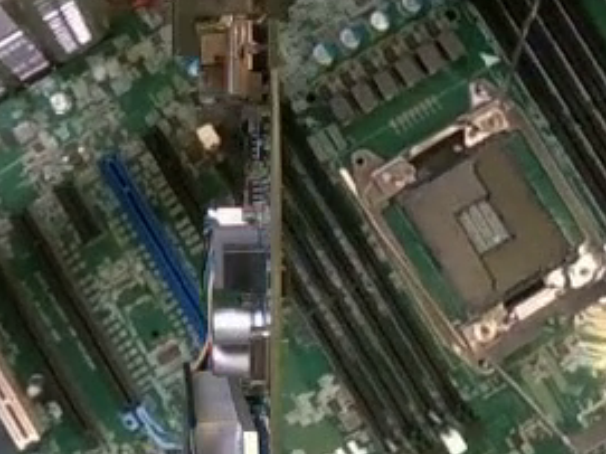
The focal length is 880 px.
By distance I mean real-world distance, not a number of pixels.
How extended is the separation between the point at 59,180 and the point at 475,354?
0.18m

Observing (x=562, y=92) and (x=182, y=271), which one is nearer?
(x=182, y=271)

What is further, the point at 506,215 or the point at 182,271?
the point at 506,215

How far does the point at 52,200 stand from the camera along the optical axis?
34.7 centimetres

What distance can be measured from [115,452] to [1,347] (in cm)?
6.2

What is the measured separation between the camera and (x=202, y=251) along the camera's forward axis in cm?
35.3

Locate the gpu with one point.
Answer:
(235, 300)

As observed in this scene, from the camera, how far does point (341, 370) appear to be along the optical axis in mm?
358

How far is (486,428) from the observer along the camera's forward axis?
14.44 inches

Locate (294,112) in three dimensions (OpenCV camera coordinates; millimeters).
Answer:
(-4, -46, 358)

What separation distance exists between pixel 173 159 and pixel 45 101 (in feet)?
0.19

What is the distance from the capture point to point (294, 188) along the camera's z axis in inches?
13.97

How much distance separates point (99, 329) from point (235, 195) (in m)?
0.08

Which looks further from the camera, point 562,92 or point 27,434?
point 562,92

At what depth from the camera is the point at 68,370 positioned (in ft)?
1.14

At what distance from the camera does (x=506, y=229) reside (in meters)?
0.37

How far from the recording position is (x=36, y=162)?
0.35 metres

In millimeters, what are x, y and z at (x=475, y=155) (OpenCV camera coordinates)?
(68, -29, 368)
